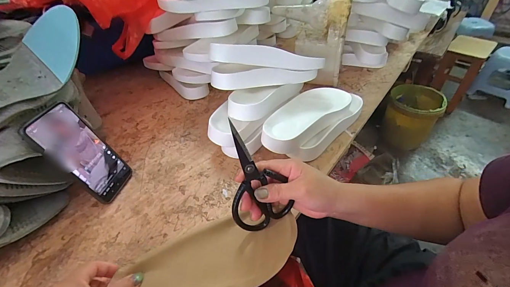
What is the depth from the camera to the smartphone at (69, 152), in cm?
40.5
